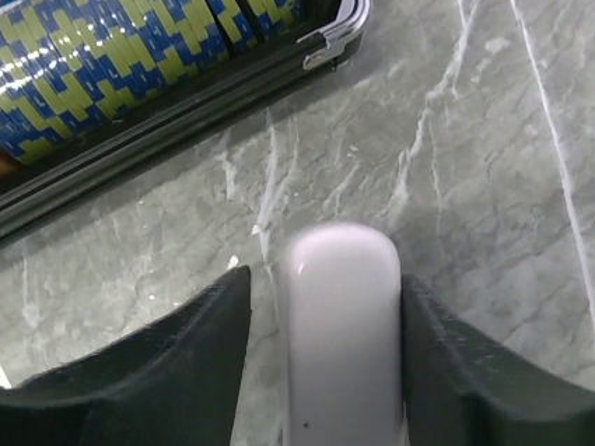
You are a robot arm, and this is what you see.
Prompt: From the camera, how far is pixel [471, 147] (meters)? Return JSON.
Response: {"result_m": 0.187}

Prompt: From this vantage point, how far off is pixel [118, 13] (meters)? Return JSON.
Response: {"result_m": 0.146}

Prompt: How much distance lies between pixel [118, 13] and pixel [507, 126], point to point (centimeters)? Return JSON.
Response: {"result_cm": 12.9}

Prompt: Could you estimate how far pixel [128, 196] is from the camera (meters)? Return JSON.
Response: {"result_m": 0.186}

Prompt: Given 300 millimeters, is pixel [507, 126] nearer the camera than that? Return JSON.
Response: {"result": true}

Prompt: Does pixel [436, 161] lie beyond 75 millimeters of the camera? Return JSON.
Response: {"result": true}

